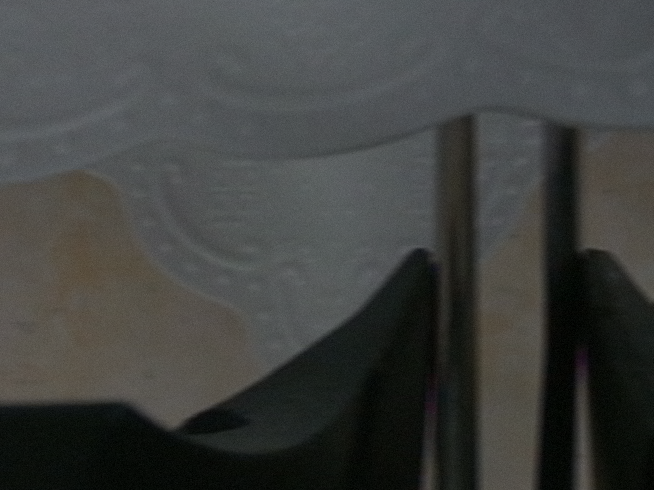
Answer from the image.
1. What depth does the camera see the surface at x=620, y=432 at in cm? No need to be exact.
Its depth is about 9 cm.
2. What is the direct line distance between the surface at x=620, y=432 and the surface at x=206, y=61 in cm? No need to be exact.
The distance is about 7 cm.
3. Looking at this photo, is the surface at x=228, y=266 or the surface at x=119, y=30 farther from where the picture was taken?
The surface at x=228, y=266 is more distant.
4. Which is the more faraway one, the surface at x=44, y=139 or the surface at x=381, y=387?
The surface at x=44, y=139 is more distant.
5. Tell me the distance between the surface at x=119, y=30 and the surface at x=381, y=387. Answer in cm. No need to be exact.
Straight line: 6 cm.
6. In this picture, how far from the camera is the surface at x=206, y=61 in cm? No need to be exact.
That's 11 cm.
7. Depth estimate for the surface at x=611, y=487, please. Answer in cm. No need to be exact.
Somewhere near 10 cm.
